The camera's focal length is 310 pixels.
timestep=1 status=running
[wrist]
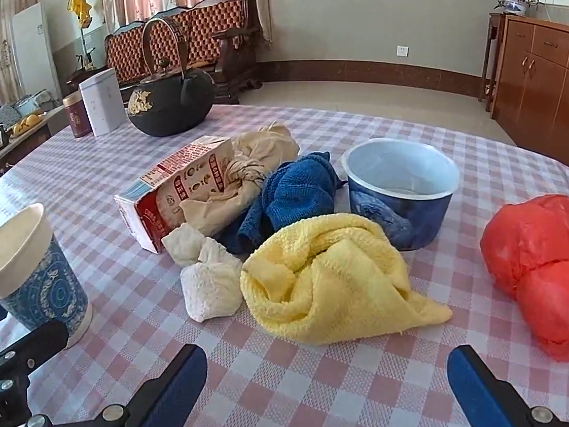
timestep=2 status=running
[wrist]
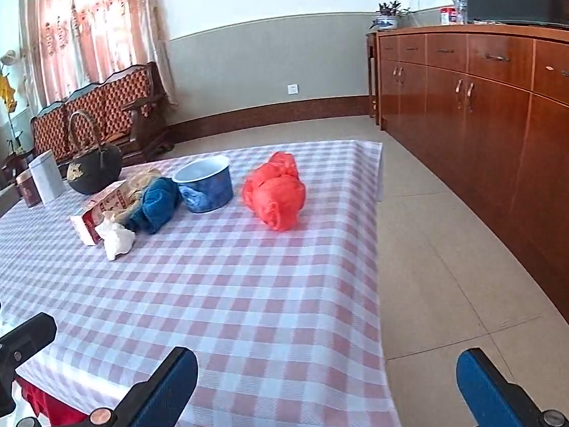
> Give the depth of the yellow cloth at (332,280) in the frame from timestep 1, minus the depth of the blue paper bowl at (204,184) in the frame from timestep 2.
-21.7 cm.
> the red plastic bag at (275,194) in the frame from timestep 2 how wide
About 6.2 cm.
